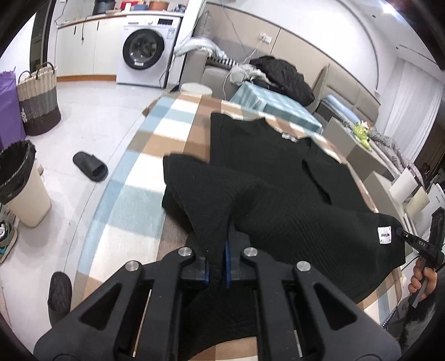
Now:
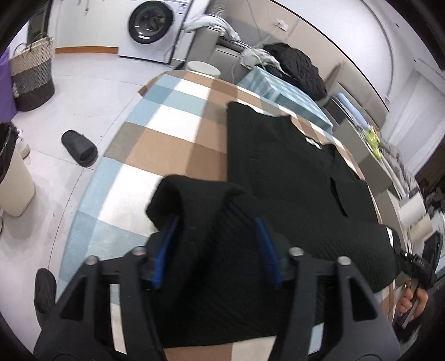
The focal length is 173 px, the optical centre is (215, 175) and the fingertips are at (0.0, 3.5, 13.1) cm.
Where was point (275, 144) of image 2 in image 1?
[252, 142]
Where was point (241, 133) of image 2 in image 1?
[221, 132]
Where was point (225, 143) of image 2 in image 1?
[209, 142]
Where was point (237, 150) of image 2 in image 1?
[217, 147]
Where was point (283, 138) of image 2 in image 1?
[260, 137]
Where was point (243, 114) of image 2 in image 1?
[220, 120]
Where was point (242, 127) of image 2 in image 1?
[221, 130]
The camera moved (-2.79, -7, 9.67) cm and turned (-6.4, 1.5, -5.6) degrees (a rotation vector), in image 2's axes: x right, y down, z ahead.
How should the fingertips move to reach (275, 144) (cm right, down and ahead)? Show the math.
Match in image 1: (252, 142)
Lens distortion: too large to triangulate
Estimated depth ≈ 28.6 cm
Right of the camera ≈ 10.4 cm
Down from the camera ≈ -5.3 cm
From the fingertips = (right, down, depth) − fingertips = (10.4, -5.3, 28.6) − (0.0, 3.5, 13.1) = (10.4, -8.8, 15.5) cm
Between the fingers? no
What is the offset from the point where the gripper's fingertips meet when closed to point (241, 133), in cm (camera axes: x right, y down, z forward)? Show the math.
Match in image 1: (221, 132)
Lens distortion: small
With the camera's turn undone = (221, 132) rotated by (6.4, -1.5, 5.6) degrees = (222, 111)
Shift in y = 111 − 133 = -22 px
Pixels from centre = 111 − 175 = -64 px
Depth = (focal length × move down − pixels from centre × move ahead) ÷ shift = (173 × (-7) − (-64) × 9.67) ÷ (-22) = (-1211 − (-618.88)) ÷ (-22) = -592.12 ÷ (-22) = 26.9 cm
Right of the camera ≈ 4.1 cm
Down from the camera ≈ -6.8 cm
From the fingertips = (right, down, depth) − fingertips = (4.1, -6.8, 26.9) − (0.0, 3.5, 13.1) = (4.1, -10.3, 13.8) cm
Between the fingers? no
